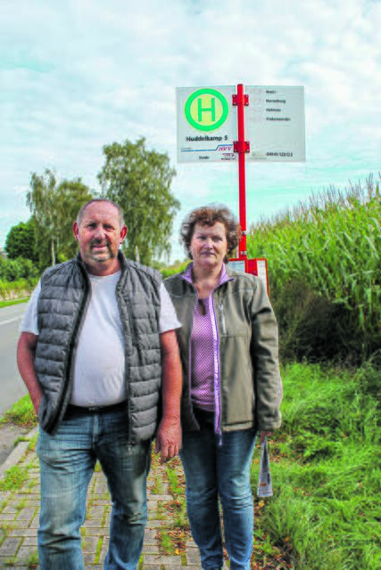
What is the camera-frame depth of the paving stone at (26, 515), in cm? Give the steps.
Edge pixels: (18, 515), (35, 515)
True span parallel to the image plane ≈ 11.2 cm
Span in pixels = 35 − 18 = 17 px
Focal length ≈ 510 px
Distance from the camera = focal length × true span ÷ span in pixels = 510 × 11.2 ÷ 17 = 336.0 cm
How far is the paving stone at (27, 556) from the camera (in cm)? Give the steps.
Edge pixels: (18, 563), (38, 563)
True span parallel to the image plane ≈ 11.2 cm
Span in pixels = 38 − 18 = 20 px
Distance from the camera = focal length × true span ÷ span in pixels = 510 × 11.2 ÷ 20 = 285.6 cm
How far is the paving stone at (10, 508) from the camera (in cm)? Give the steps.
Edge pixels: (0, 509), (21, 509)
True span parallel to the image plane ≈ 14.3 cm
Span in pixels = 21 − 0 = 21 px
Distance from the camera = focal length × true span ÷ span in pixels = 510 × 14.3 ÷ 21 = 347.3 cm
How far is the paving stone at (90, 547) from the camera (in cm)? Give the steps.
Edge pixels: (91, 536), (90, 555)
True span parallel to the image plane ≈ 10.9 cm
Span in pixels = √((91 − 90)² + (555 − 536)²) = 19 px
Distance from the camera = focal length × true span ÷ span in pixels = 510 × 10.9 ÷ 19 = 292.6 cm
